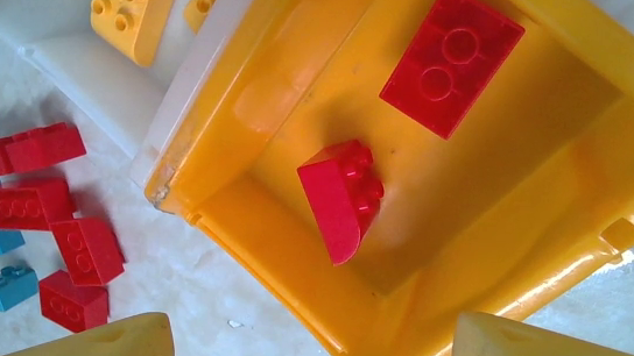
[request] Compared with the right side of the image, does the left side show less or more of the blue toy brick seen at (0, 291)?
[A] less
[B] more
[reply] [B] more
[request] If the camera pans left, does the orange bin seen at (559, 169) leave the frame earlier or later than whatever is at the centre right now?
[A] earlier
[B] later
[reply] [A] earlier
